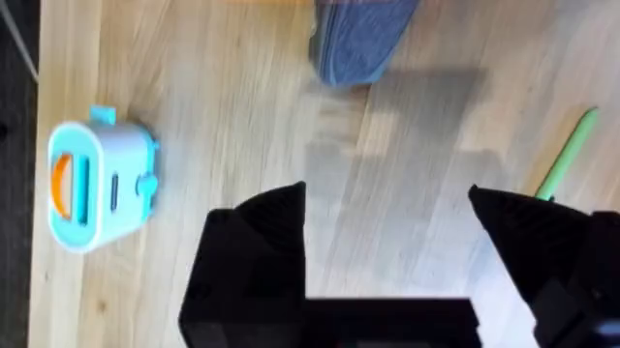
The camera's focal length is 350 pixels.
Between the toy toaster at (97,184) and the spot at (583,117), the distance is 0.45 metres.
The distance between the lens and the toy toaster at (97,184) is 0.34 metres.
From the camera, the spot at (77,274) is more distant than the spot at (542,139) by 0.16 metres.
The spot at (260,18) lies at roughly 0.37 metres from the camera.
Looking through the camera, the spot at (30,18) is about 1.31 metres away.
The camera's distance to the spot at (583,117) comes out to 0.31 metres.
